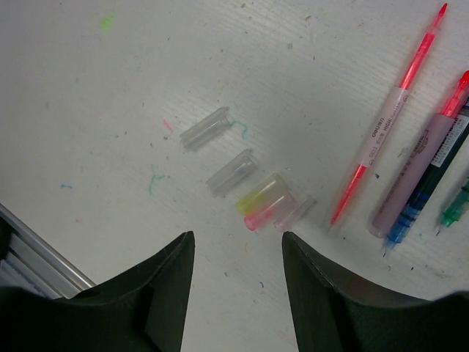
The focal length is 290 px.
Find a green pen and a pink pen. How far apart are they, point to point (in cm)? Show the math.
Green pen: at (458, 207), depth ≈ 16.5 cm
Pink pen: at (442, 121), depth ≈ 15.6 cm
Offset across the image ≈ 5.0 cm
Depth offset = 16.5 − 15.6 = 0.9 cm
Straight-line distance = √(offset across the image² + depth offset²) = √(5.0² + 0.9²) = 5.1 cm
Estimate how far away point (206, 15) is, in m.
0.197
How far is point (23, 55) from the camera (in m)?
0.267
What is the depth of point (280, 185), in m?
0.207
